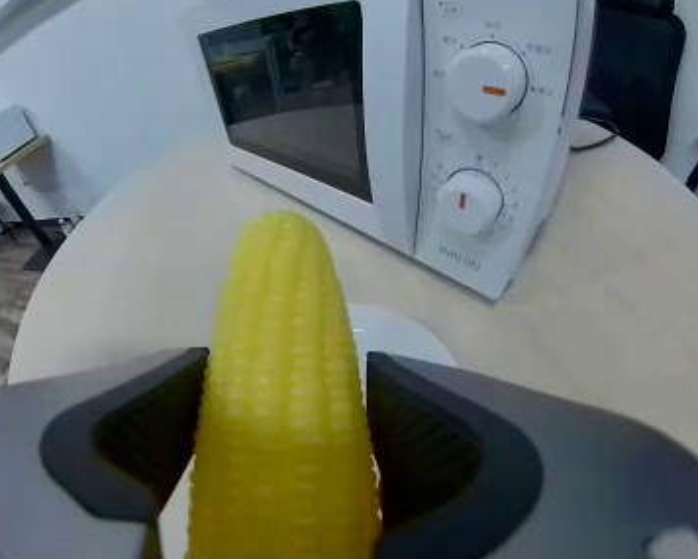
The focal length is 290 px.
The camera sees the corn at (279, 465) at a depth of 3 inches.
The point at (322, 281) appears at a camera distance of 4 inches.
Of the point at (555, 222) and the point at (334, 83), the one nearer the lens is the point at (334, 83).
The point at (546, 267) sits 11 inches from the camera.
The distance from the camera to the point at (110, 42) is 31 inches.
